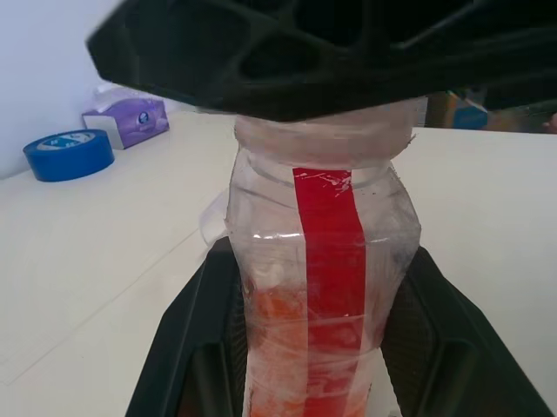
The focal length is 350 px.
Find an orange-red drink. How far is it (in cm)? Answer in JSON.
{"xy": [278, 322], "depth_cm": 6.8}
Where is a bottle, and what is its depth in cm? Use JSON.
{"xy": [322, 287], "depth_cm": 6.2}
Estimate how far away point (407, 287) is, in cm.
6.6
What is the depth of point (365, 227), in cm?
5.9
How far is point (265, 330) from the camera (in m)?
0.070
